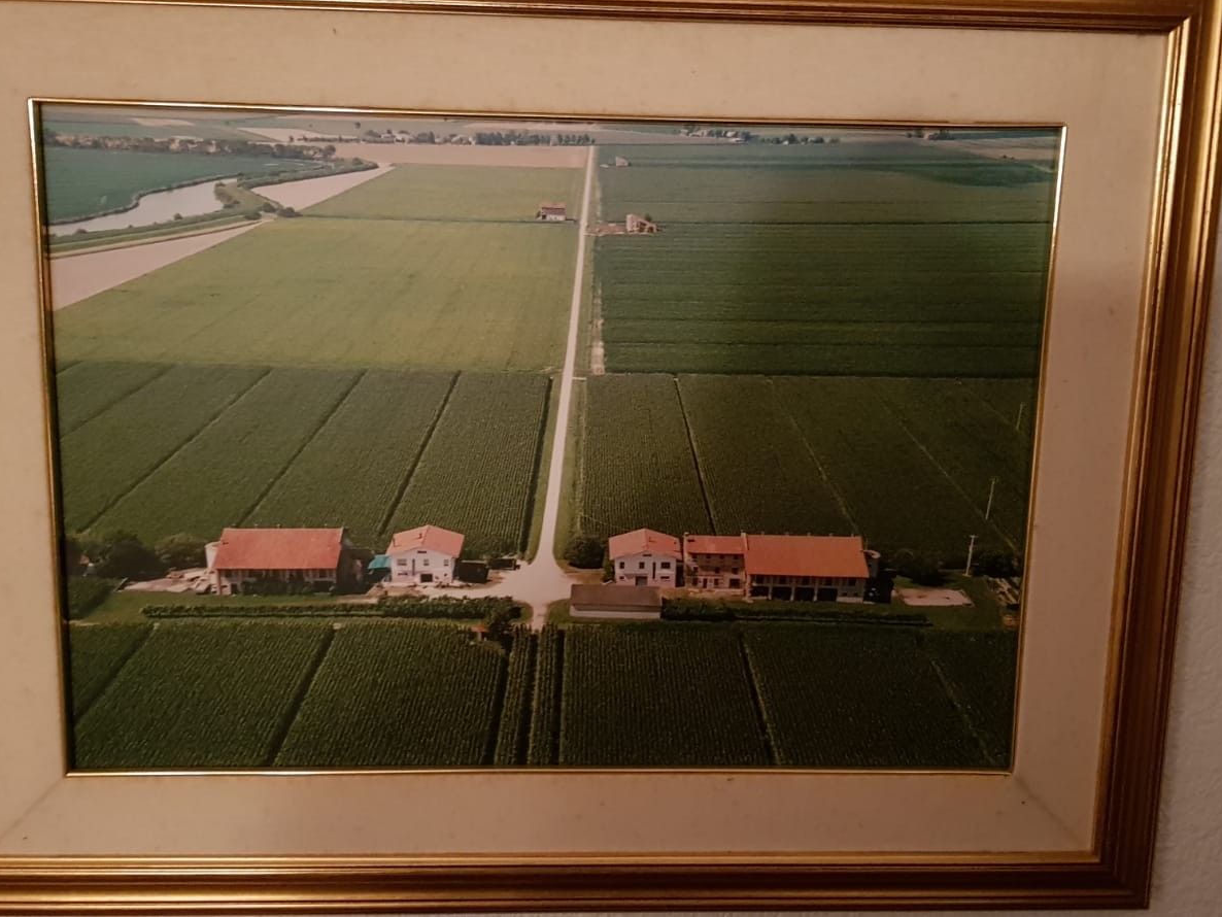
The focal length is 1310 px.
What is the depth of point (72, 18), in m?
0.57
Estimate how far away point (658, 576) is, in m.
0.61
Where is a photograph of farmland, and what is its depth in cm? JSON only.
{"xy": [541, 436], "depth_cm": 60.4}
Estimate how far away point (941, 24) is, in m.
0.58
